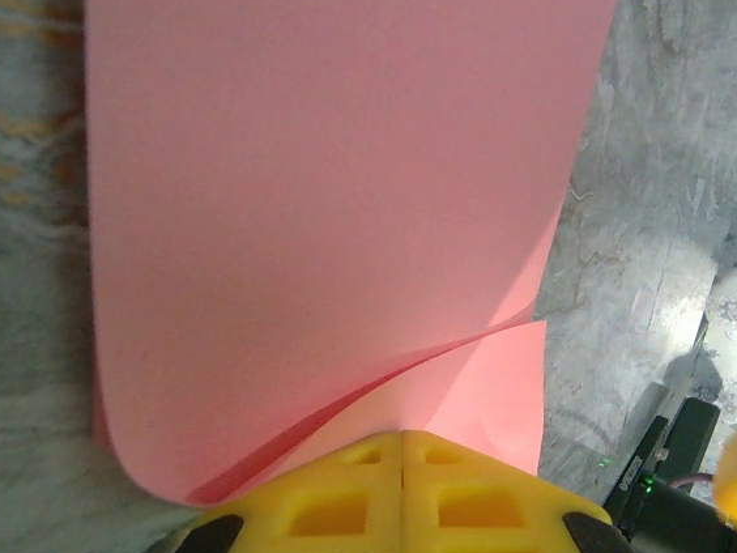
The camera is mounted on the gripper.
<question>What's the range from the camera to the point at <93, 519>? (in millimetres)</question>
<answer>55 millimetres.</answer>
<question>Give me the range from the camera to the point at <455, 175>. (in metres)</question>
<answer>0.09 metres.</answer>
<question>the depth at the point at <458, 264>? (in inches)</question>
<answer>4 inches.</answer>
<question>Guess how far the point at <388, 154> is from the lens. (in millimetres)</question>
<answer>72 millimetres.</answer>
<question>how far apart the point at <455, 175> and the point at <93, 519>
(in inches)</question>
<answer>3 inches.</answer>
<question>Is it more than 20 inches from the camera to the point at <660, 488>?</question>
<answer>No.</answer>
